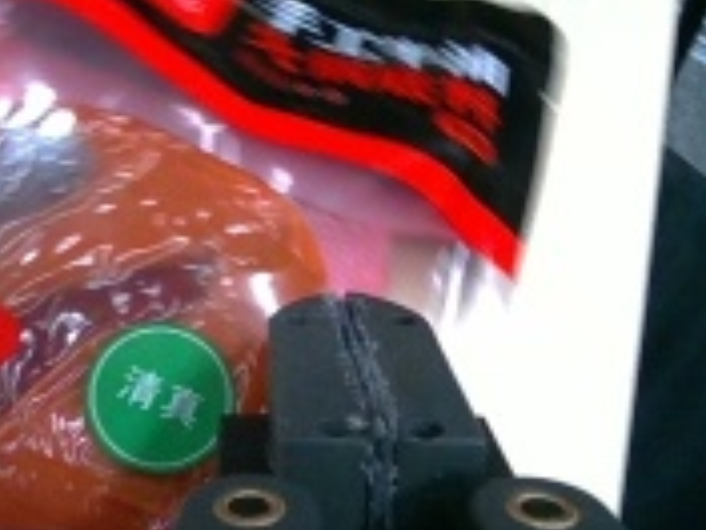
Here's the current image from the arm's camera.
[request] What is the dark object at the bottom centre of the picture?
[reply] A closed black gripper
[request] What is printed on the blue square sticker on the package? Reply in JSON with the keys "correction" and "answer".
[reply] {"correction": "The sticker is green and round, not blue and square.", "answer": "清真"}
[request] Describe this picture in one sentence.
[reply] A closed black gripper is in front of a shiny plastic food package with printed labels, which lies on a white surface.
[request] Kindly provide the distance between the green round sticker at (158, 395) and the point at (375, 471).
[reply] Just about 0.040 meters.
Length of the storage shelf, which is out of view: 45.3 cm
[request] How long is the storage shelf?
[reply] The storage shelf is 45.3 cm long.
